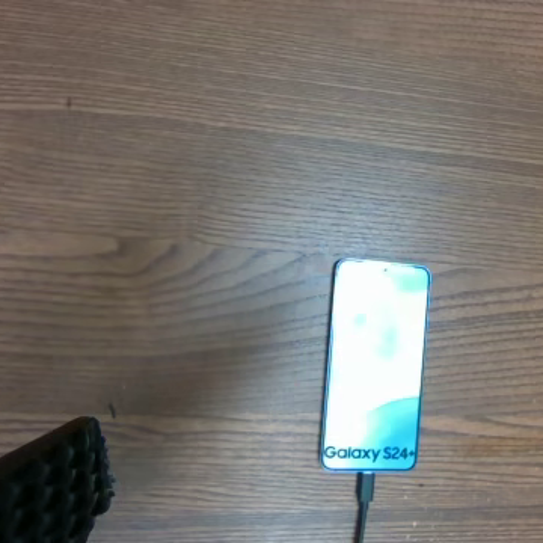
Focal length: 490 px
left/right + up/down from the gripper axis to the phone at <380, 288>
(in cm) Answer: Right: 2.8cm, down: 10.4cm
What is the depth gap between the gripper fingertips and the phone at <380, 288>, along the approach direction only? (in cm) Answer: Around 26.0cm
